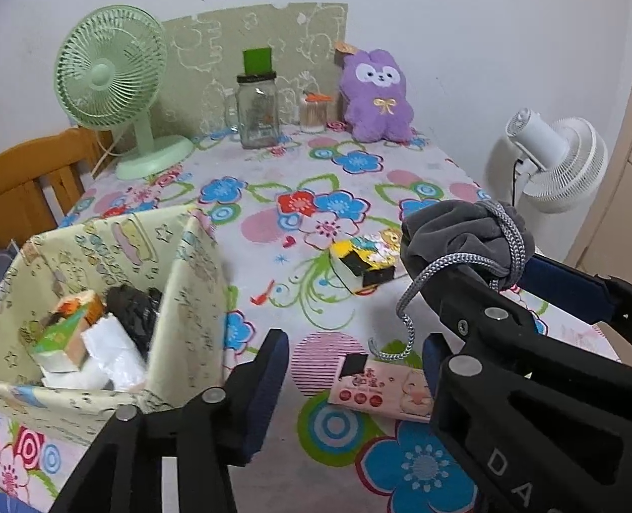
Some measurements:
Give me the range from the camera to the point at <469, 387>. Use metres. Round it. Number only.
0.05
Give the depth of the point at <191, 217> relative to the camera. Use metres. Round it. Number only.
0.20
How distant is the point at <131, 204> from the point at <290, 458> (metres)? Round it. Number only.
0.43
